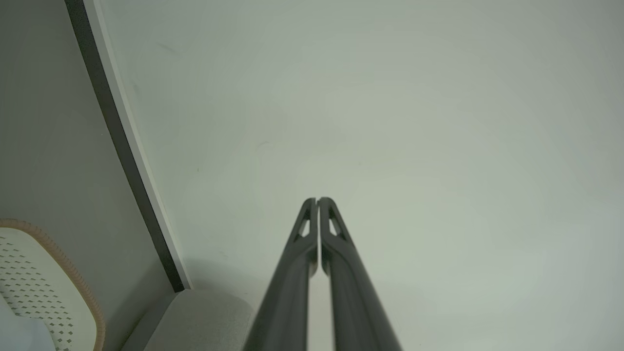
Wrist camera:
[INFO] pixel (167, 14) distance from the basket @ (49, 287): 20.7 inches
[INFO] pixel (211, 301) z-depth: 26.2 inches
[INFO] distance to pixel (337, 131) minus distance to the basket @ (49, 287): 8.9 inches
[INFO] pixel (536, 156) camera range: 22.6 inches
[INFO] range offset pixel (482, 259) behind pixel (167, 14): 11.1 inches
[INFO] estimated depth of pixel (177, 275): 31.4 inches
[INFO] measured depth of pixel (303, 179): 24.7 inches
